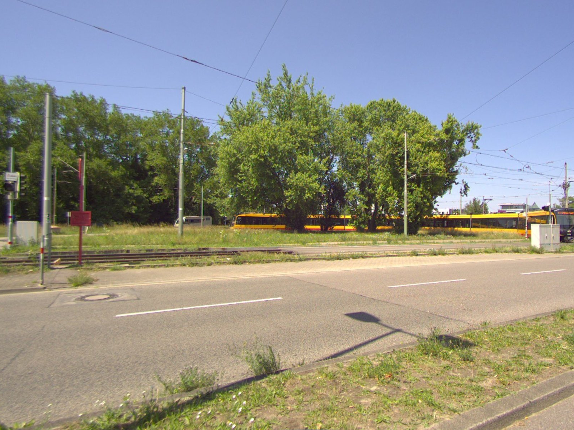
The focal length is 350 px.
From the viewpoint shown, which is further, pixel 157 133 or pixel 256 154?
pixel 157 133

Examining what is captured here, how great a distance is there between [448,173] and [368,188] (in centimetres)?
971

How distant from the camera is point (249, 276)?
10.1 meters

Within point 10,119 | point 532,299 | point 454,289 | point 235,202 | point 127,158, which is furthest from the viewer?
point 127,158

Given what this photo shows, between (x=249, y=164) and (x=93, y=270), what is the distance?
1434 inches

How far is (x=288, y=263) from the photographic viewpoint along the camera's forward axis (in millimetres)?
12624

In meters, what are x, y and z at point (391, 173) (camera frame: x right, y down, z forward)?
(11.57, -4.44, 38.52)

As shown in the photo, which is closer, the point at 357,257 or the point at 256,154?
the point at 357,257

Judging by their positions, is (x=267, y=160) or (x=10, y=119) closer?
(x=267, y=160)

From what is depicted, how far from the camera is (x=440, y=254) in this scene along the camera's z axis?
56.2ft

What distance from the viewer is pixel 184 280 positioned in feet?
32.0

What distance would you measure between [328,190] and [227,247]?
1575 inches

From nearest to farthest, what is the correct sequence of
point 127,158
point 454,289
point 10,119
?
point 454,289
point 10,119
point 127,158

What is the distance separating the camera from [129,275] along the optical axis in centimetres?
984

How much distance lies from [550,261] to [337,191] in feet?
144

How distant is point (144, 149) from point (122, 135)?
5.18 metres

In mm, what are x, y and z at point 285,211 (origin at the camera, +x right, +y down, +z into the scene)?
(-94, -447, 48984)

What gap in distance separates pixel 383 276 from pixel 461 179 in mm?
37048

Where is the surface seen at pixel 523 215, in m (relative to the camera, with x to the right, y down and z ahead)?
(25.46, 0.08, 36.35)

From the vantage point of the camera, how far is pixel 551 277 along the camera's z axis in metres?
9.58

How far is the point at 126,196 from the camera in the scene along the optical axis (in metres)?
67.1

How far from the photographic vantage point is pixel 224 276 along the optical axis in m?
10.2

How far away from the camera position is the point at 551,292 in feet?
24.3
